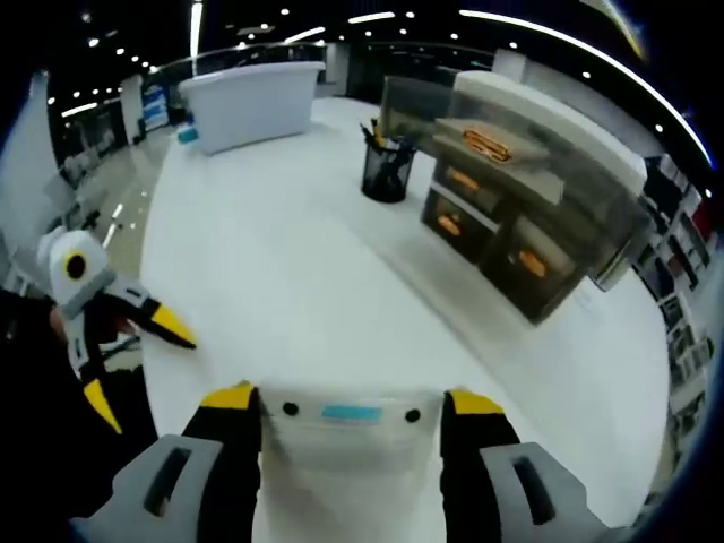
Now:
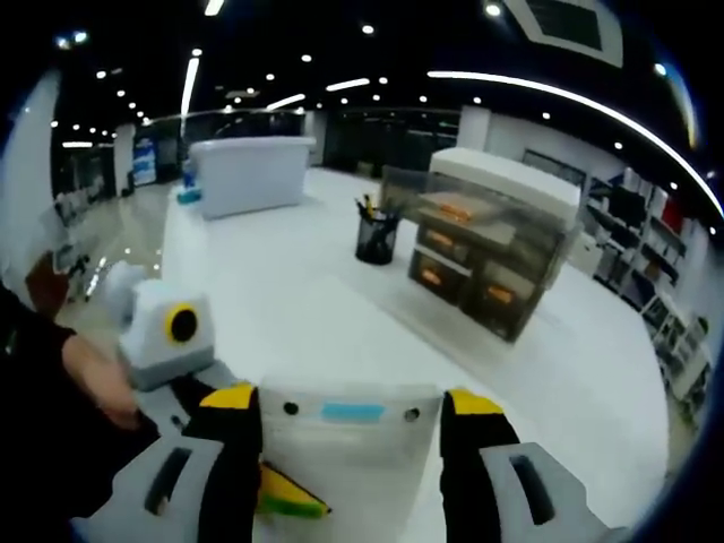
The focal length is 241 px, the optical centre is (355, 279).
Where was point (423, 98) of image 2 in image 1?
[454, 36]
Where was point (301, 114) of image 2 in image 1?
[322, 46]
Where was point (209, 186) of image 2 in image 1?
[203, 122]
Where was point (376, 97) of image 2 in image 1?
[402, 31]
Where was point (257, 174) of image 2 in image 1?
[257, 104]
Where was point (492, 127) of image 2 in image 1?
[528, 74]
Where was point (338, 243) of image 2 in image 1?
[346, 175]
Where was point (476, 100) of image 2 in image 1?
[512, 44]
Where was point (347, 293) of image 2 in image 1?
[344, 237]
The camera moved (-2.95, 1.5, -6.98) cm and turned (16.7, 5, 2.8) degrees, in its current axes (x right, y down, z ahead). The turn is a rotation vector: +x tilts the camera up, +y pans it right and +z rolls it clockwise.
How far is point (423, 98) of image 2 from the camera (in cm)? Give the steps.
In image 1: (454, 36)
Lens distortion: too large to triangulate
Estimated depth ≈ 408.6 cm
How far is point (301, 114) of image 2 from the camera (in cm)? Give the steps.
In image 1: (322, 46)
Lens distortion: too large to triangulate
Estimated depth ≈ 559.4 cm
